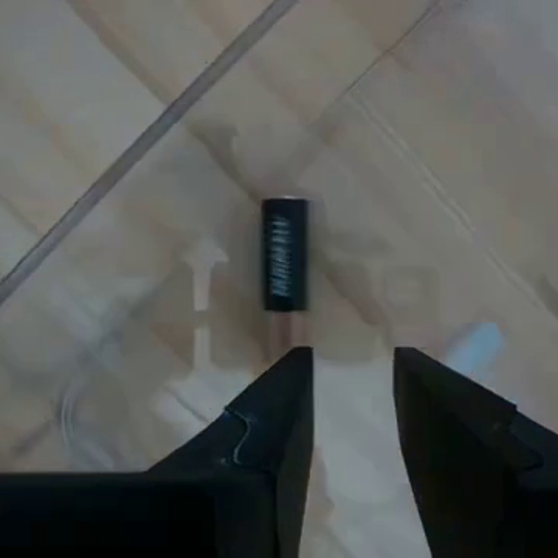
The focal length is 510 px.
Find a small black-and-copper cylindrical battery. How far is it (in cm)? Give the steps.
Pixel: (285, 210)
Opposite edges: (262, 277), (307, 277)
Apparent size = 307 − 262 = 45 px
Real size ≈ 1.3 cm
Distance = focal length × real size / apparent size = 510 × 1.3 / 45 = 14.7 cm
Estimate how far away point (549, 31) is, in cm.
15.7
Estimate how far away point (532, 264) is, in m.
0.164
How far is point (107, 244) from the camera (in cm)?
15.6
